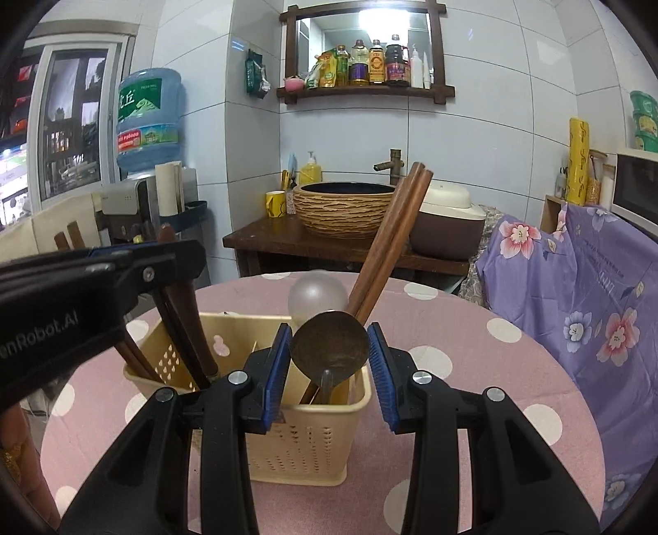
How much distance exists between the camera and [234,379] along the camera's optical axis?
0.076 m

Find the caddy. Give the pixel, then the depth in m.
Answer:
[312, 444], 0.120 m

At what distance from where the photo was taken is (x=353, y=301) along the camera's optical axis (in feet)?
0.475

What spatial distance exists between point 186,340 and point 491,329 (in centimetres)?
43.8

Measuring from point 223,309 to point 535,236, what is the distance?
2.565ft

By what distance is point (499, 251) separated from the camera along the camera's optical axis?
58.4 centimetres

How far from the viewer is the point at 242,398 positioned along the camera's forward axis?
72mm

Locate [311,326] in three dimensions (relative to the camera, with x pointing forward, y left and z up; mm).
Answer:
(111, 8, -27)

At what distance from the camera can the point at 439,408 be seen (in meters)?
0.061

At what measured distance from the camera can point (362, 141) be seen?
0.996 m

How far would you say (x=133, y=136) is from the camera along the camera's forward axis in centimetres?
57.1

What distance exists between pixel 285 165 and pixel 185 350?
1.152 m

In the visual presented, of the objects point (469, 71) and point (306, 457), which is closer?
point (306, 457)

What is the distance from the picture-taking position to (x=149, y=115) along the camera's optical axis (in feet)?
1.872

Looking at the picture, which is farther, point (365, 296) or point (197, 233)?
point (197, 233)

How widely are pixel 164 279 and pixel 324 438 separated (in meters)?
0.114

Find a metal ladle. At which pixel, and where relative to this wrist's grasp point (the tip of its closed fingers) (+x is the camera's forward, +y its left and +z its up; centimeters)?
(329, 350), offset (-1.6, 0.1, -0.3)

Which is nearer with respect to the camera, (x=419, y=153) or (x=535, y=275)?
(x=535, y=275)

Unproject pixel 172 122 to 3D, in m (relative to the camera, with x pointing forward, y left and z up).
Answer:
(0.673, 0.566, 0.514)
